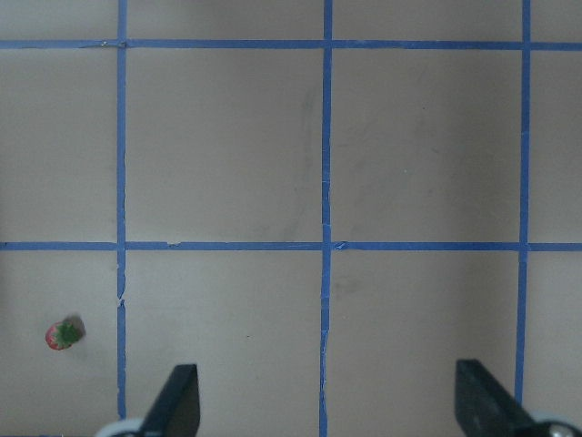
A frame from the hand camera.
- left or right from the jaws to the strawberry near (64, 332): Left.
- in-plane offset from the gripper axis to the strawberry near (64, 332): 276 mm to the left / 104 mm down.
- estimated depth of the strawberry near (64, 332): 481 mm.
